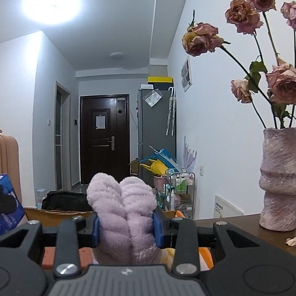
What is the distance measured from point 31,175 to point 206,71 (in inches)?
96.38

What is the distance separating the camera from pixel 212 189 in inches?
59.55

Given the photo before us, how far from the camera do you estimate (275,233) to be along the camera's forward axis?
0.383 meters

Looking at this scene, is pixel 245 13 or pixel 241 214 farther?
pixel 241 214

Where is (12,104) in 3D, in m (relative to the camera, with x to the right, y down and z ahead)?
(-1.905, -0.660, 2.396)

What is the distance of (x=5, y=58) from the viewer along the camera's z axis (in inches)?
94.01

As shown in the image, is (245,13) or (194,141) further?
(194,141)

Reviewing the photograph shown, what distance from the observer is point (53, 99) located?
3.149 m

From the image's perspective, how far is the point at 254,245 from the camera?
67mm

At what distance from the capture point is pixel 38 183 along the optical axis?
8.498ft

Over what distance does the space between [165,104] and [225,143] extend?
1.847 m

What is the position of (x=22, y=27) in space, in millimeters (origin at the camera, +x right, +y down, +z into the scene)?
(-1782, -1849, 2186)

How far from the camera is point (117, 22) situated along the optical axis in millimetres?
2584

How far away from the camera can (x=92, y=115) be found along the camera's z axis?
4.718m

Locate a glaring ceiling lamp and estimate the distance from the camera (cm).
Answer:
(52, 5), 190.4 cm

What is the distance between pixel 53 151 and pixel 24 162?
78.2 centimetres

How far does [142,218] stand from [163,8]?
103.36 inches
